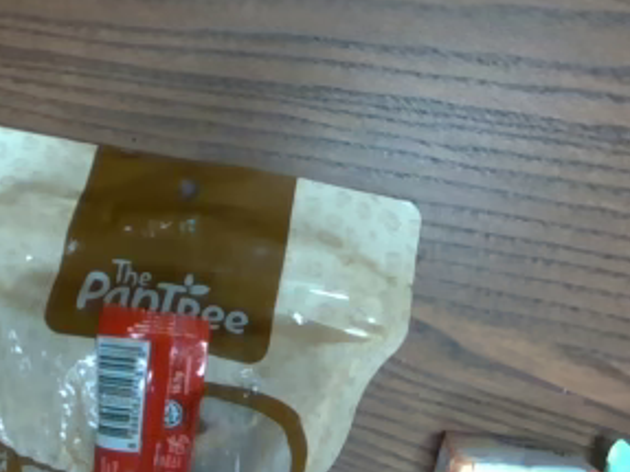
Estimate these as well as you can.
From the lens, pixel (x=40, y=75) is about 24 cm away.
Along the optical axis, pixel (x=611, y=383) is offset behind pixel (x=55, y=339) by 4 cm.
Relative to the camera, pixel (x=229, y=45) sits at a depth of 24 cm.
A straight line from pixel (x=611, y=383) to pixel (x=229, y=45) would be 18 cm long.
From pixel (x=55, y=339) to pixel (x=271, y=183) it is 8 cm.
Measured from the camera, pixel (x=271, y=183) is 24 cm away.
